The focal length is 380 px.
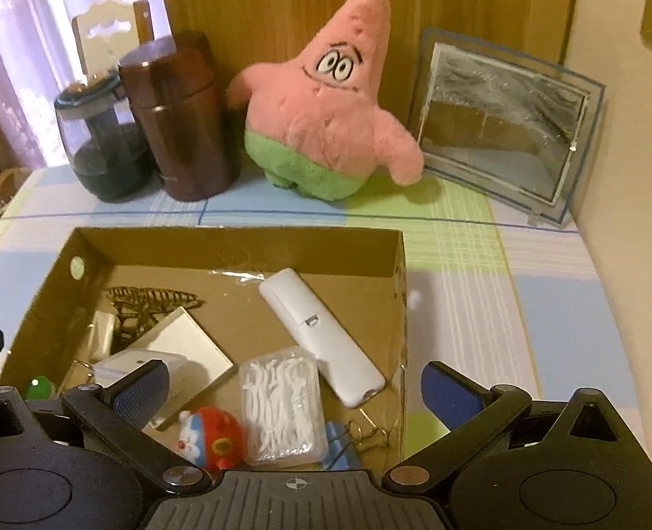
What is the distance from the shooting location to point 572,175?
365 mm

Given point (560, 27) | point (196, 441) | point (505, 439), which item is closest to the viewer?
point (505, 439)

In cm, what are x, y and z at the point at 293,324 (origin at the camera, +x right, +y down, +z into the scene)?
(-2.8, 5.1, 32.8)

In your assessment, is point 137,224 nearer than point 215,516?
No

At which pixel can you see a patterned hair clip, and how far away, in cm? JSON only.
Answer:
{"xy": [151, 300], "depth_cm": 35.9}

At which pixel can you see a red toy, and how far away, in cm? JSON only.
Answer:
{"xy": [212, 438], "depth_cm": 21.9}

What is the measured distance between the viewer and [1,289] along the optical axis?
379 millimetres

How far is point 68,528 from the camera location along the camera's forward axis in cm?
3.5

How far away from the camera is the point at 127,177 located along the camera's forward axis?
0.453m

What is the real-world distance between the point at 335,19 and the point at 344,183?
18.2 centimetres

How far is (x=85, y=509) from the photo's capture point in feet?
0.132

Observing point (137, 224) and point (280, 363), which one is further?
point (137, 224)

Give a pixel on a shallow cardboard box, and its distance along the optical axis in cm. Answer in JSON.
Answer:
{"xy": [239, 250], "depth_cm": 36.0}

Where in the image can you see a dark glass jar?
(104,140)

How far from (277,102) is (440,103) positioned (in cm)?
19.2

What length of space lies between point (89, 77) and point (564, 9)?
0.603 metres

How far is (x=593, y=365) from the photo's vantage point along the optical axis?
296 millimetres

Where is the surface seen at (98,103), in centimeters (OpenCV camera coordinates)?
(-26.7, -19.5, 37.5)

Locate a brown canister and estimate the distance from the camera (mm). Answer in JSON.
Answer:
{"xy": [180, 115], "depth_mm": 381}

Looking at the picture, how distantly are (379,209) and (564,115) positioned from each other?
0.243m

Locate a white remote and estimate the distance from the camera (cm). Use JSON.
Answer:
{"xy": [322, 341], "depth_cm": 31.6}

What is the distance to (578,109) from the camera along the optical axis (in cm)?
32.9

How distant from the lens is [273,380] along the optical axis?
271 mm
